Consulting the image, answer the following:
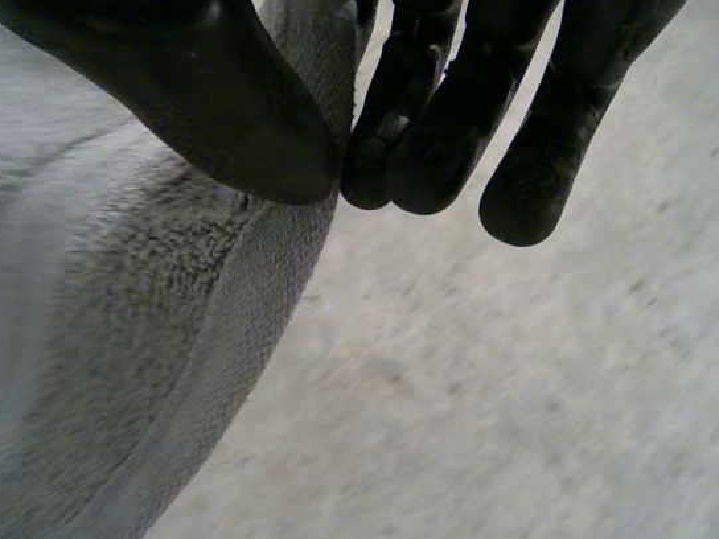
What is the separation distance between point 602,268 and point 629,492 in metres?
0.24

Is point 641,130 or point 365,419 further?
point 641,130

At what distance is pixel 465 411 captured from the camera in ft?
1.80

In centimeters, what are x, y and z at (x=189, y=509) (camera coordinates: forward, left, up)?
(50.2, 16.2, -22.9)

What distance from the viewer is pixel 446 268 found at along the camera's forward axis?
0.60 m

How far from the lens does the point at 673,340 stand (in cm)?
58.5

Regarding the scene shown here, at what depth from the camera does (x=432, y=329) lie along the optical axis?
1.892 feet

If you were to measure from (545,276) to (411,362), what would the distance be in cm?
18.9

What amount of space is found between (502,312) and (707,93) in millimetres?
456

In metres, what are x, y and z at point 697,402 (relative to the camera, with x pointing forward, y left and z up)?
(0.562, -0.363, -0.142)

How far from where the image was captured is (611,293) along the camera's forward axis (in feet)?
1.97

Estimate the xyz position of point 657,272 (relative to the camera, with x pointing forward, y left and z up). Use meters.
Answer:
(0.613, -0.352, -0.004)

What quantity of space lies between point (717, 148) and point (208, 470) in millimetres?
736

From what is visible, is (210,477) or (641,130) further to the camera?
(641,130)

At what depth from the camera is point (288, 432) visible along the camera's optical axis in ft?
1.75

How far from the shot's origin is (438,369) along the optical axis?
56.2 cm

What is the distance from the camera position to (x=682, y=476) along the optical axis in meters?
0.54

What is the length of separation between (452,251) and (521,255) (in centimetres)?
8.2

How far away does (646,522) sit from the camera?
51.9cm

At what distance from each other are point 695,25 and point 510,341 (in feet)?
1.92
